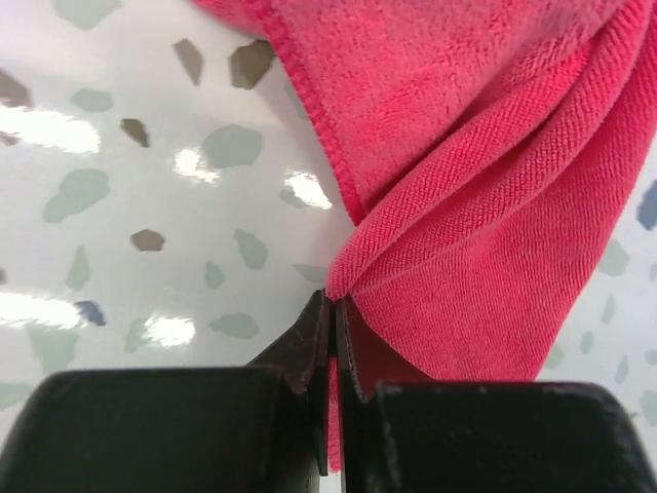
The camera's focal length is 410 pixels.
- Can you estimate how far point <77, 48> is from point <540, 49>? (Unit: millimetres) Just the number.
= 141
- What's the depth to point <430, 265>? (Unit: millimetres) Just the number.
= 152
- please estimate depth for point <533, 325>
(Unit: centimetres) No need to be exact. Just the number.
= 16
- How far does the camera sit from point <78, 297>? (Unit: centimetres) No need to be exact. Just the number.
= 13
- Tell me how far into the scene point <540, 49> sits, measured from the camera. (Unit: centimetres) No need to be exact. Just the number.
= 12
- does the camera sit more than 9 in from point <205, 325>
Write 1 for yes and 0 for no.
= 0
